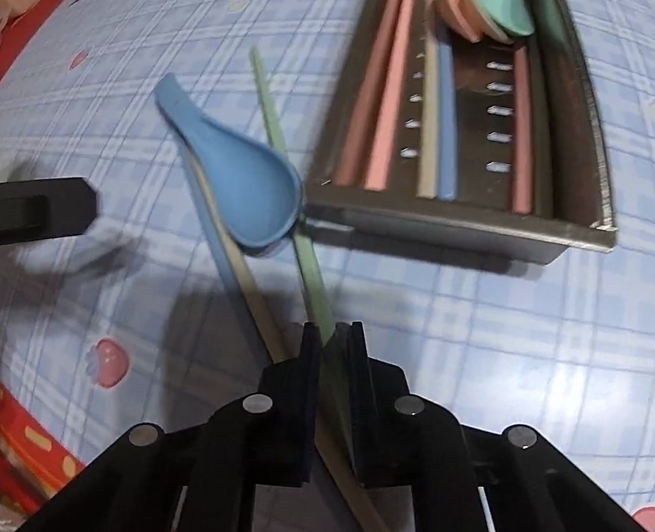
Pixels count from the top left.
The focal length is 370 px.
What is the true 3D distance from the point at [431, 70] to the point at [468, 128]? ~1.4in
What is the true 3D distance from the point at [167, 46] to the point at [578, 75]? ~10.1in
What is the true 3D distance from the point at [390, 250] to the point at [321, 249]? ~1.1in
